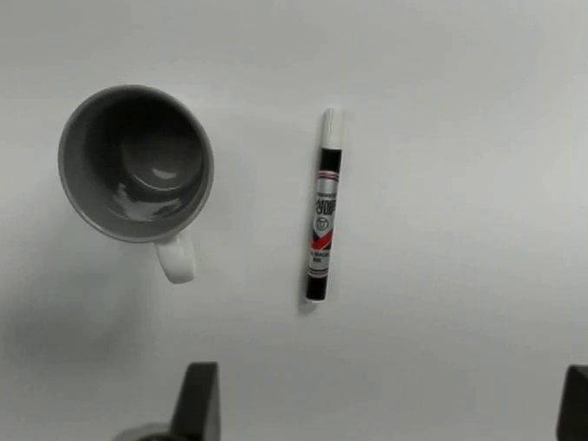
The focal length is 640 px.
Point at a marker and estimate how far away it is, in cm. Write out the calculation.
Position in the image: (334, 116)
Opposite edges: (314, 301), (335, 108)
Size in the image = sqrt((335 - 314)**2 + (301 - 108)**2) = 194 px
Physical size ~ 14.3 cm
Depth = focal length * physical size / size in the image = 640 * 14.3 / 194 = 47.2 cm
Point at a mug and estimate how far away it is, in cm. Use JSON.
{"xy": [133, 146], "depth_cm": 46.1}
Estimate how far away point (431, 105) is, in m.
0.470
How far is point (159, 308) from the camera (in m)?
0.507
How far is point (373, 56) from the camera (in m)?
0.458
